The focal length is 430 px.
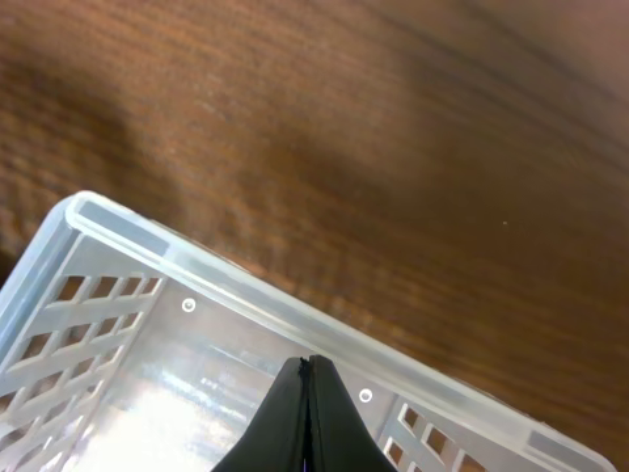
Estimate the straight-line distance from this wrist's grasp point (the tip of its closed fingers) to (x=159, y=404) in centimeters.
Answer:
9.0

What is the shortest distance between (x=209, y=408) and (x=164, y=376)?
0.068 ft

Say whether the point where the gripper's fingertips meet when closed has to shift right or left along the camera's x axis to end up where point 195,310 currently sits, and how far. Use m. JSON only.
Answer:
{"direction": "left", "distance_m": 0.044}

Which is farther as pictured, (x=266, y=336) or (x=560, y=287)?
(x=560, y=287)

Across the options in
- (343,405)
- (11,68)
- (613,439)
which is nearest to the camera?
(343,405)

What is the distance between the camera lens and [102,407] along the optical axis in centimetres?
15.5

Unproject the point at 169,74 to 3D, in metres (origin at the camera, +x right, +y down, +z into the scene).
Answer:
(-0.059, -0.067, 0.173)

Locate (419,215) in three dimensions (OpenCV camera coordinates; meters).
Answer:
(0.045, -0.009, 0.183)

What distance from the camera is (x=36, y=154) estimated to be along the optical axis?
0.163 meters

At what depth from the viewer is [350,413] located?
2.78 inches

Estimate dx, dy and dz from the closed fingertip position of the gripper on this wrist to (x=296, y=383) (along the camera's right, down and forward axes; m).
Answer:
(-0.001, -0.006, -0.013)

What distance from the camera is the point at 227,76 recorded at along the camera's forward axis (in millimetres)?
176

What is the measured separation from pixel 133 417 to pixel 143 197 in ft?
0.275

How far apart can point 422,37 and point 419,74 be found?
0.017 meters

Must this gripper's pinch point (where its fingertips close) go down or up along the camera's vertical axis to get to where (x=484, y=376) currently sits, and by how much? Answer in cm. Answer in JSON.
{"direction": "down", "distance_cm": 2.5}

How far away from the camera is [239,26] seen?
0.178 metres

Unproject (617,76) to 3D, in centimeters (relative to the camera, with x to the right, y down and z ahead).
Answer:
(14.3, -7.5, 20.1)

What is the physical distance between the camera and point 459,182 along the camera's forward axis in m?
0.187

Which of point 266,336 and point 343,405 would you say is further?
point 266,336

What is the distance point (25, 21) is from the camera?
166 millimetres

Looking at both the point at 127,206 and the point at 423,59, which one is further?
the point at 423,59

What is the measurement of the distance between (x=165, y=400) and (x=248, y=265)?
0.059 m

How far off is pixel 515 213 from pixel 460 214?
0.026 metres

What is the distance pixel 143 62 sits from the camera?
0.172 metres

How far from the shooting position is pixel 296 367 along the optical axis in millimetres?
91

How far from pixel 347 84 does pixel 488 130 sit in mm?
66

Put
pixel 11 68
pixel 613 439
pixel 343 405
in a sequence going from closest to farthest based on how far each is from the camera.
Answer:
pixel 343 405 → pixel 11 68 → pixel 613 439
